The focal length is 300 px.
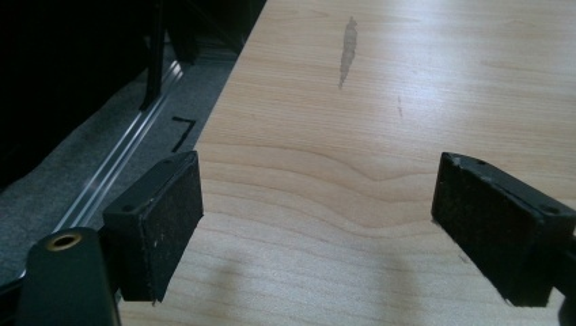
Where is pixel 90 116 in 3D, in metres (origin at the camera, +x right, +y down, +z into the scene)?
(-0.827, -0.197, 1.223)

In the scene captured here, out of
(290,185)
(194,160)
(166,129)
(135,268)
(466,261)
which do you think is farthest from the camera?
(166,129)

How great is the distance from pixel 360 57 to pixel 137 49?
1223mm

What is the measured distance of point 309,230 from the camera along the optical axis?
127 millimetres

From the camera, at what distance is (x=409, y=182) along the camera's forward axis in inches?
5.50

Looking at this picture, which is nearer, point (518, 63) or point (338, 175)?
point (338, 175)

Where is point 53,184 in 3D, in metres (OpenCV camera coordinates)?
(-0.831, 0.074, 1.036)

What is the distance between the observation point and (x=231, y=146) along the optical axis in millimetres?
158

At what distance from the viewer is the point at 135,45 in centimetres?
115.1

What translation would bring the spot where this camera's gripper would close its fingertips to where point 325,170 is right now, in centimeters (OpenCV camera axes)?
(0.8, 0.2, 3.5)

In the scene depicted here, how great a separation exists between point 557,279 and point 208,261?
0.108 m

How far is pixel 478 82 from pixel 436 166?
80mm

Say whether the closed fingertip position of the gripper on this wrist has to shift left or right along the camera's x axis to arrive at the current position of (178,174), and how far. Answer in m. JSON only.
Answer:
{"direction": "left", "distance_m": 0.040}

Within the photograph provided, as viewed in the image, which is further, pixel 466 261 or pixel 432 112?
pixel 432 112

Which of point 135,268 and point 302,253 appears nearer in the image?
point 135,268

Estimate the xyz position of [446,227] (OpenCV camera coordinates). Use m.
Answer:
(0.051, 0.021, 0.094)

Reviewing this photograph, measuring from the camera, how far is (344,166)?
147mm

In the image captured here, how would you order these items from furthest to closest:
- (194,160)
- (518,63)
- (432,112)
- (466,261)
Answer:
(518,63) → (432,112) → (466,261) → (194,160)

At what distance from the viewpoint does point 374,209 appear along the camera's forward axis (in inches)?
5.17

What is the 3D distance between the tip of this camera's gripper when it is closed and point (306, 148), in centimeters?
4.5

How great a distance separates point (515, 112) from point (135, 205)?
0.195m

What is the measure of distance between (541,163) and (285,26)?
188mm

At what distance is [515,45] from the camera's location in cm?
20.6

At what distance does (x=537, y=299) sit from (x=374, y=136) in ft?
0.334

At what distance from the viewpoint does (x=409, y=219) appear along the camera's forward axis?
5.04 inches

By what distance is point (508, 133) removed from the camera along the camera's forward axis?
6.13 inches

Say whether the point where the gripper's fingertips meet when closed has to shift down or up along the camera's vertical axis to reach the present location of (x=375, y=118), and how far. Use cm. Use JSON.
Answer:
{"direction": "up", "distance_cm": 2.7}
